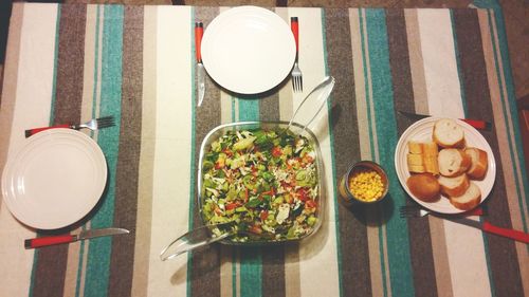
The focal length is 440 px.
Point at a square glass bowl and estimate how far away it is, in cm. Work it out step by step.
Position in the image: (265, 127)
Edges: (203, 141), (324, 203)
Size in the image = sqrt((324 - 203)^2 + (203 - 141)^2) = 136 px
Physical size: about 27.4 cm
Depth = focal length * physical size / size in the image = 440 * 27.4 / 136 = 88.6 cm
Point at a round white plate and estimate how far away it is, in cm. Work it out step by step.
Position in the image: (425, 135)
Edges: (397, 144), (493, 180)
Size in the image = sqrt((493 - 397)^2 + (180 - 144)^2) = 103 px
Physical size: about 21.8 cm
Depth = focal length * physical size / size in the image = 440 * 21.8 / 103 = 93.1 cm
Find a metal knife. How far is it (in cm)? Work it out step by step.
Position in the image: (71, 237)
Edges: (24, 244), (128, 230)
Size in the image = sqrt((128 - 24)^2 + (244 - 230)^2) = 105 px
Physical size: about 20.6 cm
Depth = focal length * physical size / size in the image = 440 * 20.6 / 105 = 86.3 cm
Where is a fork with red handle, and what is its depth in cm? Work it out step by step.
Position in the image: (78, 126)
Edges: (25, 132), (113, 121)
Size in the image = sqrt((113 - 25)^2 + (132 - 121)^2) = 89 px
Physical size: about 18.6 cm
Depth = focal length * physical size / size in the image = 440 * 18.6 / 89 = 92.0 cm
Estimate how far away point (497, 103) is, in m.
0.98
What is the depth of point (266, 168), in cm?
88.0
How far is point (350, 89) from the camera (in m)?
0.98
